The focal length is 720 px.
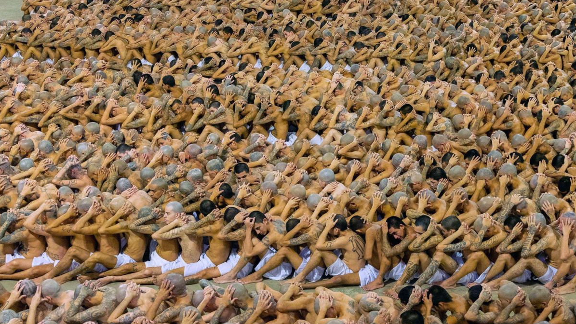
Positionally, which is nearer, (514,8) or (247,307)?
(247,307)

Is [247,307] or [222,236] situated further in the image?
[222,236]

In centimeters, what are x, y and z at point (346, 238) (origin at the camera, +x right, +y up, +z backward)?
(57, -74, -691)

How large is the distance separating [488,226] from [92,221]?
393cm

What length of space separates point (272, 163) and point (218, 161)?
0.74 metres

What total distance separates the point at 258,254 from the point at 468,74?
17.7 ft

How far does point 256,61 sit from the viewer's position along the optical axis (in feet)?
40.9

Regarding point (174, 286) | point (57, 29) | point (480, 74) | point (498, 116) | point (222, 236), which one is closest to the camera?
point (174, 286)

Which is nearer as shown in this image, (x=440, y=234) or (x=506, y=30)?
(x=440, y=234)

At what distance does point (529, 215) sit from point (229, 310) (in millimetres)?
3076

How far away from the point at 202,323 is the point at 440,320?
1853 millimetres

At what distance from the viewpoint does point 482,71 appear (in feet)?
35.8

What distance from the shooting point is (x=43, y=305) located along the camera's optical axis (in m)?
5.94

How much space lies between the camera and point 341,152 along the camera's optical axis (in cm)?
859

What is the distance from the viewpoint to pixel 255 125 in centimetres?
980

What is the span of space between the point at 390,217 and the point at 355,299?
1.23 m

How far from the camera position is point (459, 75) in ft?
36.0

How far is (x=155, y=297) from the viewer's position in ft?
19.4

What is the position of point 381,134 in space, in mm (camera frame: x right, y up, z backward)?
(1193, 347, -9066)

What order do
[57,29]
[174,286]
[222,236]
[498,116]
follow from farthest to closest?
[57,29] > [498,116] > [222,236] > [174,286]

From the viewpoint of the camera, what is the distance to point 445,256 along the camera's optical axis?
22.2 feet

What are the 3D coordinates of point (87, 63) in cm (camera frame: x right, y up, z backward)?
(-314, 155, -1157)

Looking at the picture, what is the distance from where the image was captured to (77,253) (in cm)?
732
